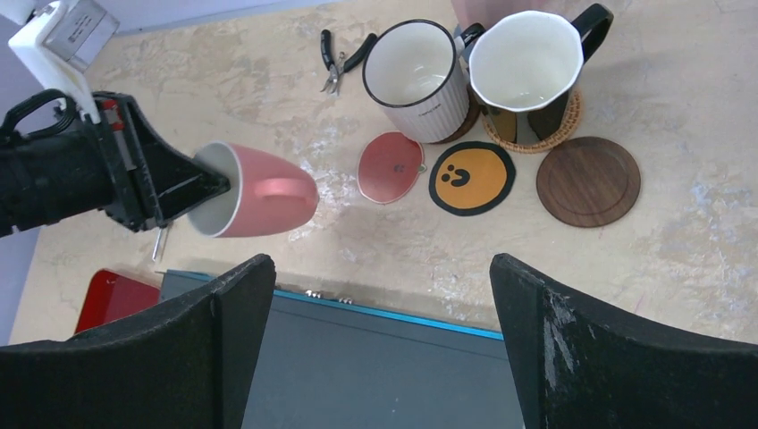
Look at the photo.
Q1. How far away is the cork coaster at pixel (535, 147) from the hand's fingertips? A rough figure will do. Use a full sentence.
A1. From the fingertips, the distance to the cork coaster at pixel (535, 147) comes to 30 centimetres.

Q2. Current distance from fingertips to the salmon mug at pixel (269, 201)? A rough figure will do. Use a full sentence.
A2. The Euclidean distance from the gripper fingertips to the salmon mug at pixel (269, 201) is 20 centimetres.

Q3. Measured only along the gripper's pointing direction, how far away from the fingertips is the white mug at pixel (414, 76)? A rough figure will do. Use a full sentence.
A3. For the fingertips to be even with the white mug at pixel (414, 76), the arm must advance 28 centimetres.

Q4. Does the white mug at pixel (414, 76) lie left or right of the jaws? Use a full sentence.
A4. To line up with the white mug at pixel (414, 76), the gripper must shift right.

